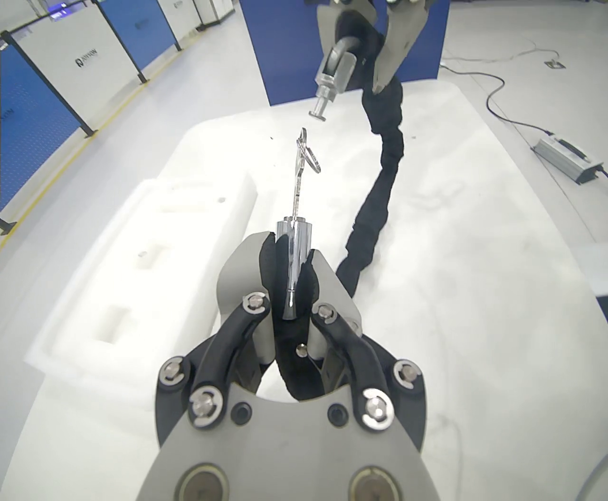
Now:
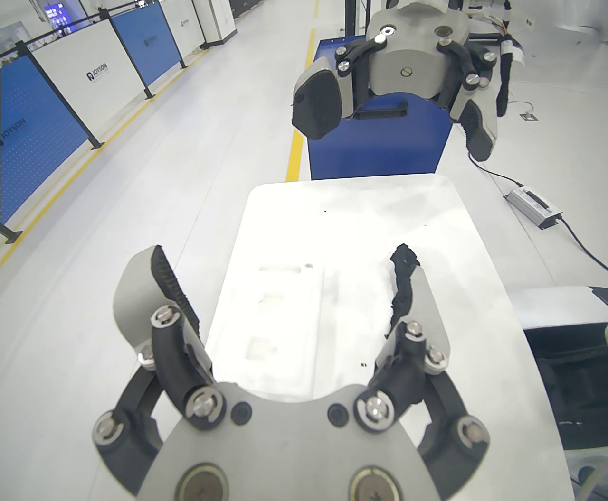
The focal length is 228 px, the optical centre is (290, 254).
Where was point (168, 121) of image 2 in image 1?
[159, 102]
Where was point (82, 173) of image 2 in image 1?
[75, 162]
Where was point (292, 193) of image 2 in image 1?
[236, 124]
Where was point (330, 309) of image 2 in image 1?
hidden
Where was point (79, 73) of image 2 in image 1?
[67, 60]
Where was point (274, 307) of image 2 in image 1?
[158, 261]
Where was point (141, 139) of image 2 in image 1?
[131, 123]
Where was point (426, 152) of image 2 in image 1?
[418, 52]
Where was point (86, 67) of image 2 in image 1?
[74, 53]
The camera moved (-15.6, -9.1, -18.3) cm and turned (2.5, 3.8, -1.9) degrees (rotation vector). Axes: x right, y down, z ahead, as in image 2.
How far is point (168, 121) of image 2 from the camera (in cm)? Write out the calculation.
Same point in image 1: (159, 102)
Lens distortion: too large to triangulate
Depth by eye ≈ 276.6 cm
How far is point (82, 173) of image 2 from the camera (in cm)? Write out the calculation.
Same point in image 1: (75, 162)
Lens distortion: too large to triangulate
Depth by eye ≈ 237.9 cm
